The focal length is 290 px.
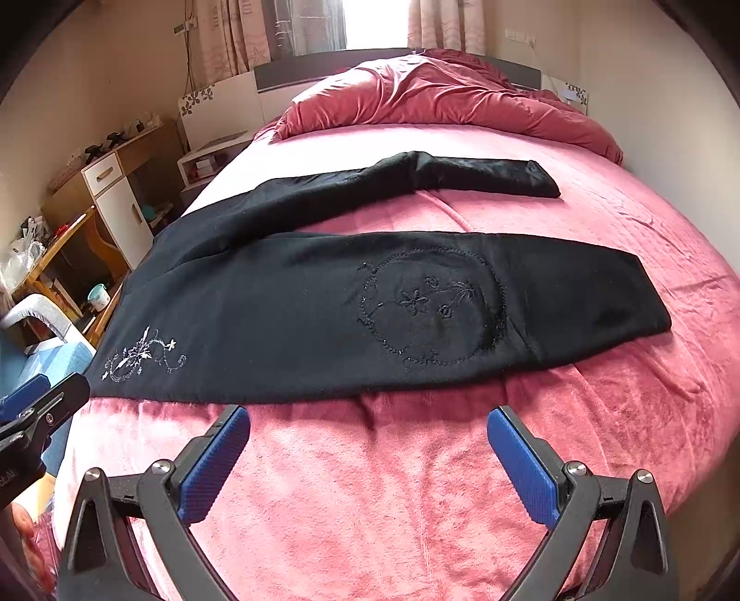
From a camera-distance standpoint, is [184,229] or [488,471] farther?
[184,229]

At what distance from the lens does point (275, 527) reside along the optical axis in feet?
0.526

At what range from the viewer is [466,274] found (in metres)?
0.286

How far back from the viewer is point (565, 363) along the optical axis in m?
0.221

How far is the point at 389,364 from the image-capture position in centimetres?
23.7

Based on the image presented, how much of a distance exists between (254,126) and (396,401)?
1835mm

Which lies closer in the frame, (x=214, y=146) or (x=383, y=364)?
(x=383, y=364)

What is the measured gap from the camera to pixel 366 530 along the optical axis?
0.159 meters

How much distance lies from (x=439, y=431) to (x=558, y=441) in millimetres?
105

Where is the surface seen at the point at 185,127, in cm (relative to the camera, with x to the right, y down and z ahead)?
(-118.0, -126.1, 121.6)

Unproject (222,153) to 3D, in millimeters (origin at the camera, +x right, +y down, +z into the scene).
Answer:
(-895, -1043, 1350)

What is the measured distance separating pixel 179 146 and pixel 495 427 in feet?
7.089

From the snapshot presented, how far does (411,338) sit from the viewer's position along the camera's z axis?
0.250 m

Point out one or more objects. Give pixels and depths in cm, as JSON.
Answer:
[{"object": "dark stitched circle", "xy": [430, 310], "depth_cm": 26.4}]

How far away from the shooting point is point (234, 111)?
1.230 m

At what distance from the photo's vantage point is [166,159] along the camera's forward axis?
132.5cm

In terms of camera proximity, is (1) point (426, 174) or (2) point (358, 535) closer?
(2) point (358, 535)

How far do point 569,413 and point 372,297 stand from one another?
0.218 meters
